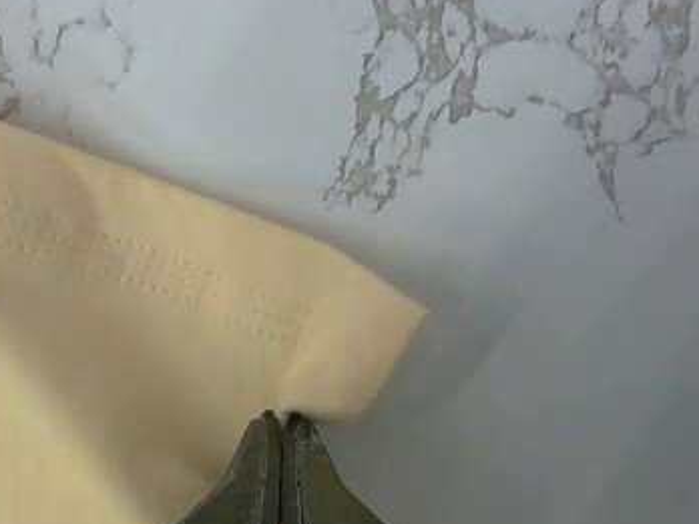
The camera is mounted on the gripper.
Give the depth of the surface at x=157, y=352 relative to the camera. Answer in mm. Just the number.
149
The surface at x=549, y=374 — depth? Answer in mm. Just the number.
157
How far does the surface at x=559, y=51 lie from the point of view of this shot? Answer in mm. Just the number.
154
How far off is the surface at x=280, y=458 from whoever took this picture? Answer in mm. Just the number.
120
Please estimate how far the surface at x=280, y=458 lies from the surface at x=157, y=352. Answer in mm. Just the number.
41
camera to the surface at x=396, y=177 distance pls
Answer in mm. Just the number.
154
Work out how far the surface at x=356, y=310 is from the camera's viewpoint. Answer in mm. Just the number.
149
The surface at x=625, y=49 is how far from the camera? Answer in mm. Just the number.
155
